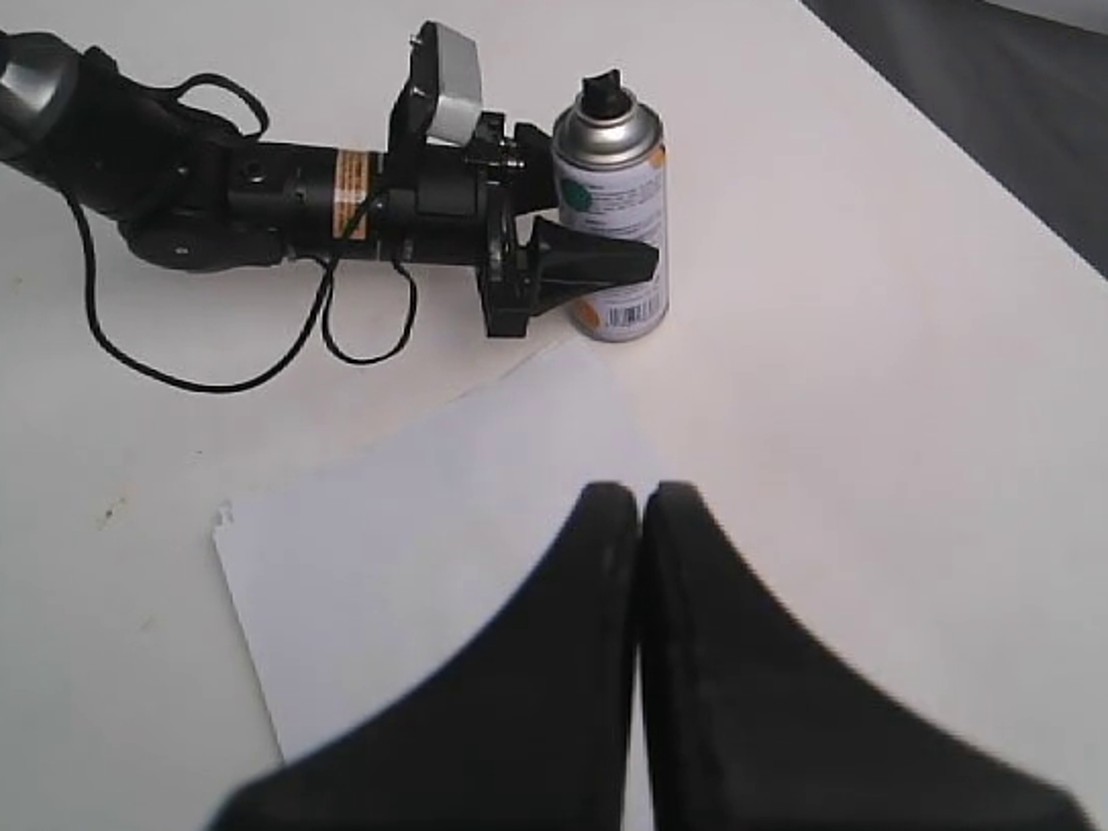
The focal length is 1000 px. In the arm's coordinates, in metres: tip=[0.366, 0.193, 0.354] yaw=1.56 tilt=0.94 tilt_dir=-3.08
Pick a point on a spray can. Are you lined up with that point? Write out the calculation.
Spray can: pixel (611, 158)
Spot straight below the gripper: below the picture
Offset right in the picture ≈ -0.026 m
Offset up in the picture ≈ 0.294 m
Picture right, in the arm's axes = (cos(yaw), sin(yaw)) = (cos(1.56), sin(1.56)) = (0.011, 1.000)
Picture up, in the arm's axes = (-sin(yaw), cos(yaw)) = (-1.000, 0.011)
Move = offset right * picture right + offset up * picture up = -0.026 * (0.011, 1.000) + 0.294 * (-1.000, 0.011) = (-0.294, -0.023) m
New position = tip + move = (0.366, 0.193) + (-0.294, -0.023) = (0.072, 0.170) m
Length of the move = sqrt((-0.294)^2 + (-0.023)^2) = 0.295 m
Lined up (within 0.02 m)? 0.295 >= 0.02, so no
